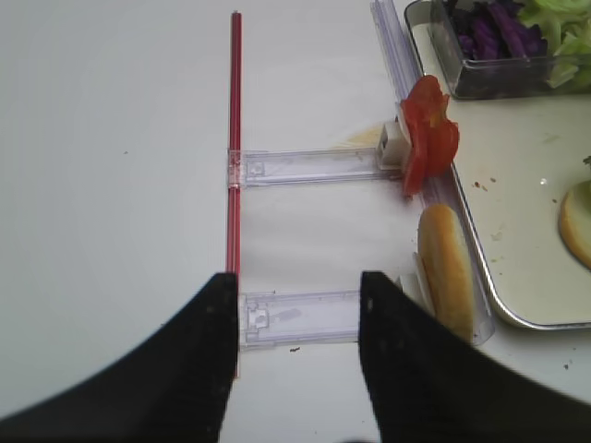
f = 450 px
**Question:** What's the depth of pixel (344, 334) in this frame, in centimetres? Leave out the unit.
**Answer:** 28.6

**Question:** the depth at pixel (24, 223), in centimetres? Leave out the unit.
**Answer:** 33.6

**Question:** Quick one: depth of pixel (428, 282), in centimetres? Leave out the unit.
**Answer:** 25.6

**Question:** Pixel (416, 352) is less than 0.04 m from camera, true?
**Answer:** No.

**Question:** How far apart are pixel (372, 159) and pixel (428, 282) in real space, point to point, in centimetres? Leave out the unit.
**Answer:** 13.3

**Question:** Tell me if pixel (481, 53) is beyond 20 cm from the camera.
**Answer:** Yes.

